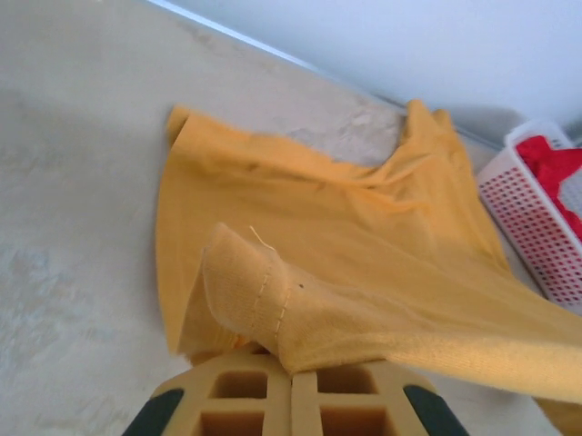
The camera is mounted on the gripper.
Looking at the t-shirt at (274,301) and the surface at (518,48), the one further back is the surface at (518,48).
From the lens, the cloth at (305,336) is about 7.6 centimeters away.
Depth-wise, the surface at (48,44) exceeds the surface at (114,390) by 9.3 centimeters.
